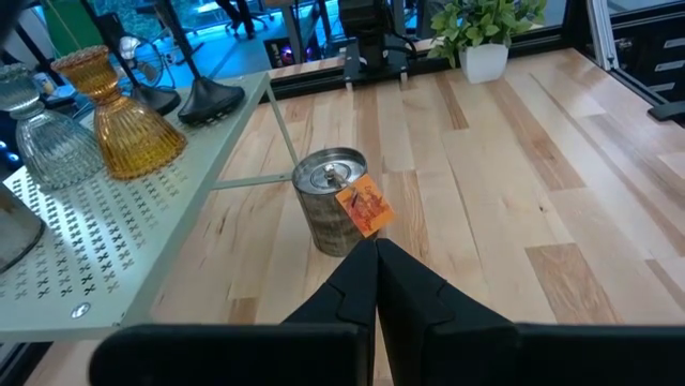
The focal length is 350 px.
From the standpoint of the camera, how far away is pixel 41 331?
17.9 centimetres

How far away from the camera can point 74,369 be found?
333mm

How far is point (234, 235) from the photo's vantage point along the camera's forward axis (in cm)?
43.7

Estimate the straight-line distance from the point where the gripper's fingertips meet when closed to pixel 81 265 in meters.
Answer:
0.202

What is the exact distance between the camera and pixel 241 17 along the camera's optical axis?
157.21 inches

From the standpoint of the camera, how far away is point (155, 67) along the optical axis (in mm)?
3602

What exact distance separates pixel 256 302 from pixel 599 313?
30.4 cm

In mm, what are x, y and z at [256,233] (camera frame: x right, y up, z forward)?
(-110, -45, 431)

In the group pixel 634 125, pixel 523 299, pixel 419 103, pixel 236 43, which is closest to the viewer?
pixel 523 299

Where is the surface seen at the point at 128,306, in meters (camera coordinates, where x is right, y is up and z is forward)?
(-0.112, -0.057, 0.179)

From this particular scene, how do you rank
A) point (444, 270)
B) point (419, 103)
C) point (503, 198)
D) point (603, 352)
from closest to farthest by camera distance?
point (603, 352) < point (444, 270) < point (503, 198) < point (419, 103)

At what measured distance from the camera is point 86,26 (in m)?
3.688

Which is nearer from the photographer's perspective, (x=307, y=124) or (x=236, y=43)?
(x=307, y=124)

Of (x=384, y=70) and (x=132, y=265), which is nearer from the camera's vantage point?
(x=132, y=265)

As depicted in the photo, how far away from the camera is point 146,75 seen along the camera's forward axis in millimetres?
3541

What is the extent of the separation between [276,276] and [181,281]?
11.6 centimetres

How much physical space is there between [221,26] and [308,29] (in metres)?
2.120

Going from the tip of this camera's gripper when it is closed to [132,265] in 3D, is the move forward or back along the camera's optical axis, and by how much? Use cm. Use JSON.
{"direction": "forward", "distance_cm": 9.3}

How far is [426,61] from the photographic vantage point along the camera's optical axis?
67.7 cm

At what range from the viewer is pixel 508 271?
0.320m

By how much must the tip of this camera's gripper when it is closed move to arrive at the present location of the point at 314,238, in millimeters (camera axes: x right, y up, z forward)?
(-44, -27, 273)

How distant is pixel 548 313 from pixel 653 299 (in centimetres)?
8.1

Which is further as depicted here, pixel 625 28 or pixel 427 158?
pixel 625 28

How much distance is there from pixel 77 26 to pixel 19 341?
477.1cm

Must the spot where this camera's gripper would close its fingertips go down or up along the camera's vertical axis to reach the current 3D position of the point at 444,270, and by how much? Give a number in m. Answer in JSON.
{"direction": "down", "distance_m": 0.052}

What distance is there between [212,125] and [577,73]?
1.922 feet

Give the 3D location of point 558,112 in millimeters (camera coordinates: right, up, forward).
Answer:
(309, 123, 498)
